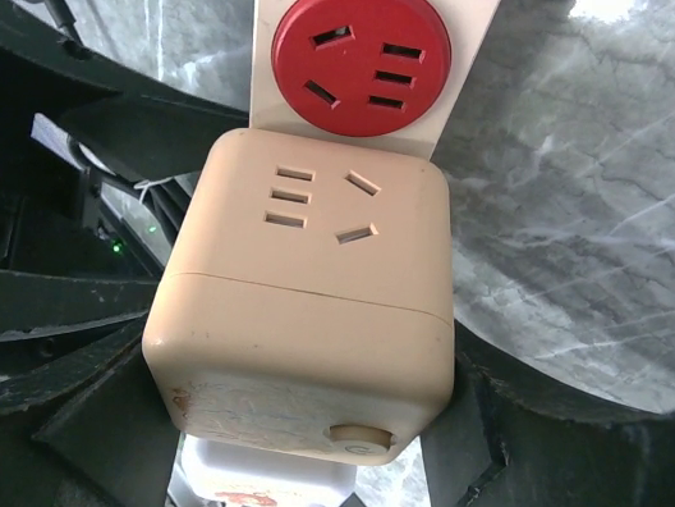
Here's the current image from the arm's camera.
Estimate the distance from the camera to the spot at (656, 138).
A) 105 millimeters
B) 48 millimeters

A) 105 millimeters

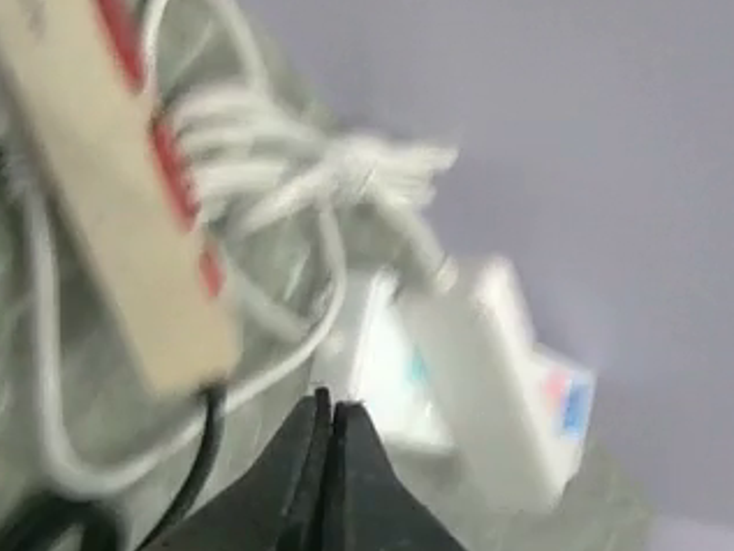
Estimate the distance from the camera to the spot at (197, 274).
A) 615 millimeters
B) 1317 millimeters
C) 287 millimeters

C) 287 millimeters

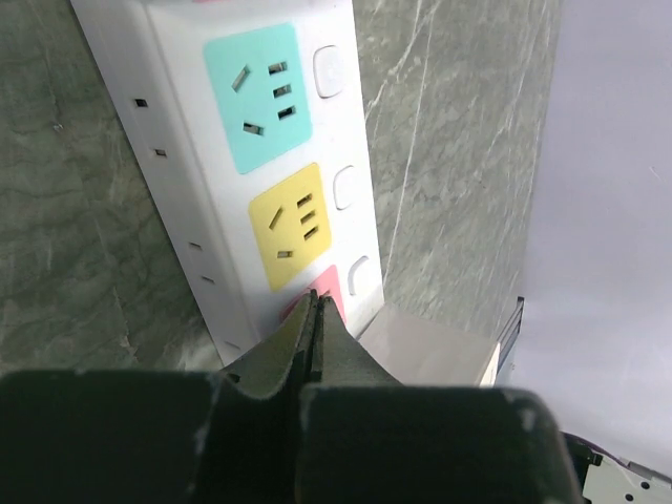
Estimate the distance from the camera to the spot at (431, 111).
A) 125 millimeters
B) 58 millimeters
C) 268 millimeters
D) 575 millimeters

C) 268 millimeters

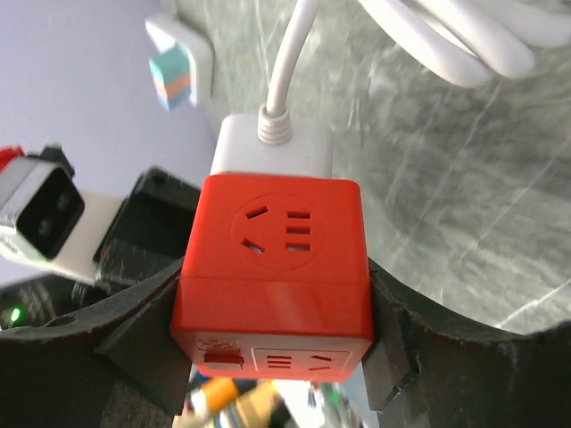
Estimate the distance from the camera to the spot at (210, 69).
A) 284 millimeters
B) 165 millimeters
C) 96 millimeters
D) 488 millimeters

D) 488 millimeters

